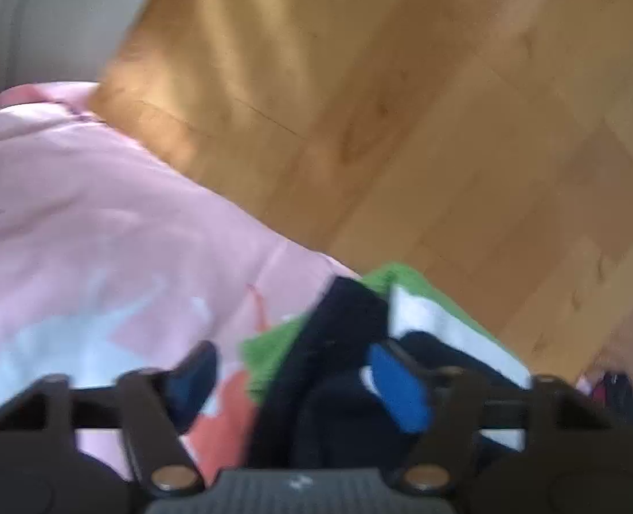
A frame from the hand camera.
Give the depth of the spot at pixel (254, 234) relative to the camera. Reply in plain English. Approximately 43.2 cm.
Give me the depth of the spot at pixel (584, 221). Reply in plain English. Close to 46.5 cm.
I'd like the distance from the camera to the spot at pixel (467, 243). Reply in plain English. Looks like 49.2 cm.
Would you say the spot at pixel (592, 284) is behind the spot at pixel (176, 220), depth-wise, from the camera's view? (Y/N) Y
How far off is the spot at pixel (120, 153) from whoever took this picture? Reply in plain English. Looks like 39.1 cm.
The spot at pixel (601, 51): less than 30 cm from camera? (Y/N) N
